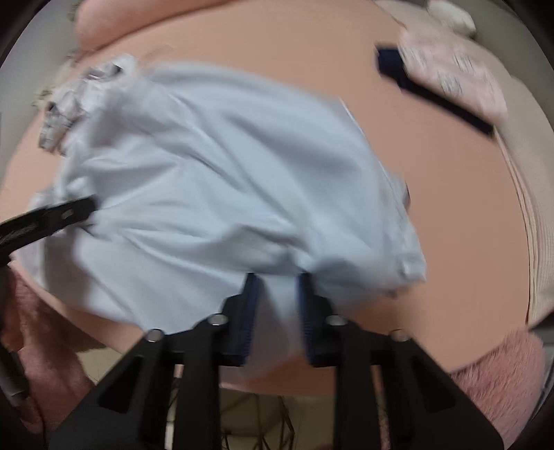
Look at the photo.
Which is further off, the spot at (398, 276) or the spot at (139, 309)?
The spot at (139, 309).
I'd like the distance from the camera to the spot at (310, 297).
0.093 meters.
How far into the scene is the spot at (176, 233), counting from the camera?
0.139 meters.
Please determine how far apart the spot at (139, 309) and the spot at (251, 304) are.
0.105 meters.
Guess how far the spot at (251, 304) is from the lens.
0.092 meters.
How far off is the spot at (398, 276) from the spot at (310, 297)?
0.054 meters.
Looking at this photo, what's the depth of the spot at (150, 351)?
0.057 meters.
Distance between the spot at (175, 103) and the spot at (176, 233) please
0.129 meters.
